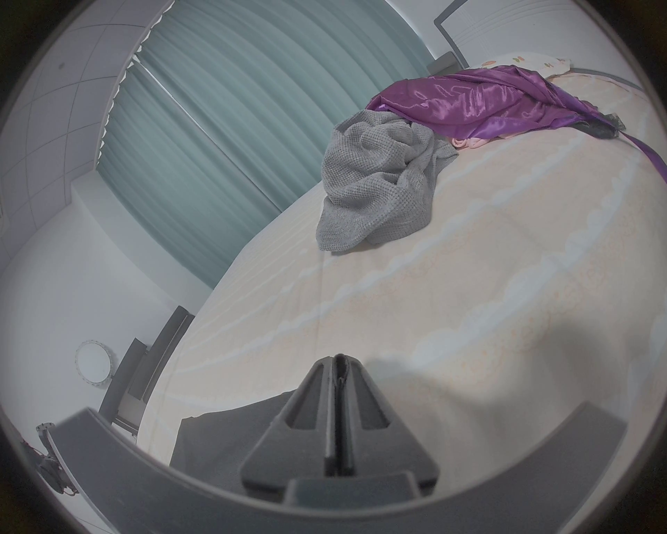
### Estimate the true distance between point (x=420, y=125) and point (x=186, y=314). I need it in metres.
Around 2.678 metres.

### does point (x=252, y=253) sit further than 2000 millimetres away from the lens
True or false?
False.

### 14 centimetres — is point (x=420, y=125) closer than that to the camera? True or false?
False.

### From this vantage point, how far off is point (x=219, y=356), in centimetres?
Somewhere near 25.7 centimetres.

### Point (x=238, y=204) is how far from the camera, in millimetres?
Estimated at 1499 millimetres.

